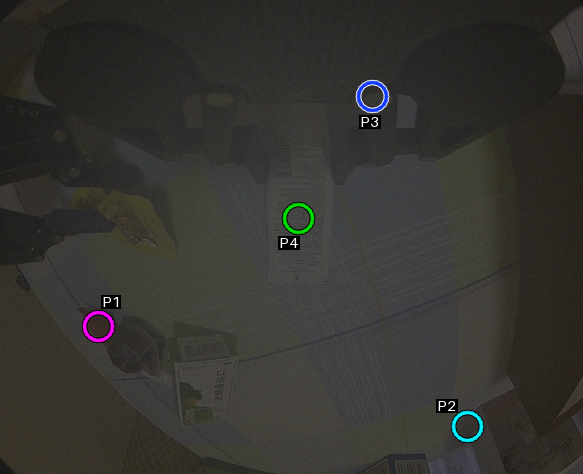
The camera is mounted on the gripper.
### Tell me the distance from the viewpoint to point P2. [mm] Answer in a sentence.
The depth is 307 millimetres.

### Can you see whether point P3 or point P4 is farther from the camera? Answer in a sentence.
Point P4 lies farther out.

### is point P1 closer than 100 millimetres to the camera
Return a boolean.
False

